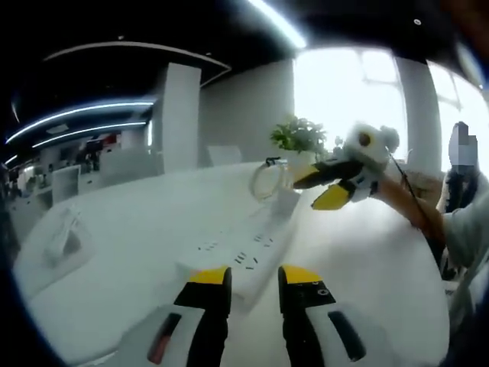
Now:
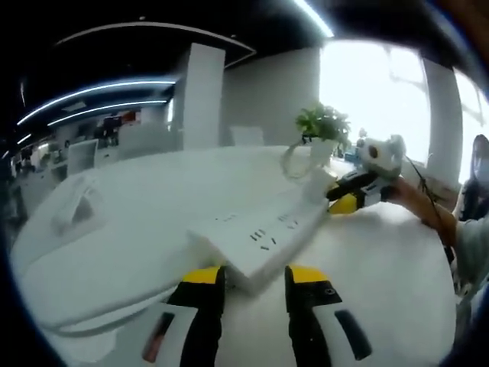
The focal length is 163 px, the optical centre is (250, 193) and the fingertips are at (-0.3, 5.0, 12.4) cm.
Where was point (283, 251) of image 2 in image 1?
[266, 269]
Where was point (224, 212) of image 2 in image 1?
[206, 240]
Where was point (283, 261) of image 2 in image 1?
[266, 278]
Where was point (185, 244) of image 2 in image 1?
[172, 273]
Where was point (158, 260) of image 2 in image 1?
[148, 290]
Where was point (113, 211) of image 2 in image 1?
[100, 242]
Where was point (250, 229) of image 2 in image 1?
[234, 253]
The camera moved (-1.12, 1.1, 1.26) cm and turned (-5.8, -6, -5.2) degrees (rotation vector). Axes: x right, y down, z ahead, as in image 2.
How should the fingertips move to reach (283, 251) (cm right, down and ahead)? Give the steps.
Match in image 1: (266, 269)
Lens distortion: too large to triangulate
Depth by eye ≈ 13.7 cm
Right of the camera ≈ 3.0 cm
Down from the camera ≈ 5.2 cm
From the fingertips = (right, down, depth) - fingertips = (3.0, 5.2, 13.7) - (-0.3, 5.0, 12.4) = (3.3, 0.2, 1.3) cm
Would closing now pinch that exact spot? maybe
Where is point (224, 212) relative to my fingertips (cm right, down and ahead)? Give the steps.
Match in image 1: (206, 240)
Lens distortion: small
Without the rotation = (206, 240) rotated by (5.8, 6, 5.2) degrees = (221, 219)
Shift in y = 219 - 212 = 7 px, too small to triangulate
Depth by eye ≈ 24.2 cm
Right of the camera ≈ -4.0 cm
Down from the camera ≈ 3.0 cm
From the fingertips = (right, down, depth) - fingertips = (-4.0, 3.0, 24.2) - (-0.3, 5.0, 12.4) = (-3.7, -2.0, 11.8) cm
Would closing now pinch that exact spot? no
